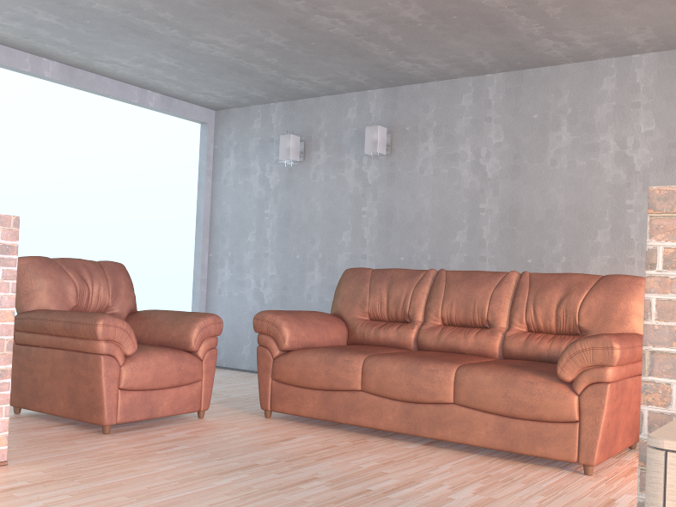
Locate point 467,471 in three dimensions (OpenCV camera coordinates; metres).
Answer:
(0.59, 1.00, 3.49)

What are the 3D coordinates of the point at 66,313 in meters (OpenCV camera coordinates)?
(-1.44, 0.32, 4.00)

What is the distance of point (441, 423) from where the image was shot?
393cm

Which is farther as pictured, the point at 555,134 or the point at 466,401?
the point at 555,134

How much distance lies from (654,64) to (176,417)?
12.6ft

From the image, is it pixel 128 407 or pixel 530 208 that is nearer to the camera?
pixel 128 407

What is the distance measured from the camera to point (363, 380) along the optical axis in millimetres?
4206

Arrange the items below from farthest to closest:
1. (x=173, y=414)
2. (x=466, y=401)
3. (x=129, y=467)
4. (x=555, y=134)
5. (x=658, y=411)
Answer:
(x=555, y=134)
(x=173, y=414)
(x=466, y=401)
(x=129, y=467)
(x=658, y=411)

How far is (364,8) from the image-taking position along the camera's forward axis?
454cm

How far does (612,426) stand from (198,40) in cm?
361

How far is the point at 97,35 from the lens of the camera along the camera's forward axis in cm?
523

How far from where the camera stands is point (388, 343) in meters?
4.81

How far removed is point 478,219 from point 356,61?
4.86 ft

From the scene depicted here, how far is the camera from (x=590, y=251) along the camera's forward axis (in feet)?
17.4

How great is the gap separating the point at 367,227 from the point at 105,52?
8.00 feet

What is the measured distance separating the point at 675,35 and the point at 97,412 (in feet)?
13.4

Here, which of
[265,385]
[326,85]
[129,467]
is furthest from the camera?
[326,85]

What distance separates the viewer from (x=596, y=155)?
5.31 metres

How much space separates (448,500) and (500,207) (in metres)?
3.10

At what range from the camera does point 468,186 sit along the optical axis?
5.84 metres

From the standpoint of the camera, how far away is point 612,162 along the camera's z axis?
5.25m

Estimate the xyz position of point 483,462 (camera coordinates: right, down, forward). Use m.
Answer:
(0.70, 1.01, 3.69)

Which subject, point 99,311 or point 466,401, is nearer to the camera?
point 466,401
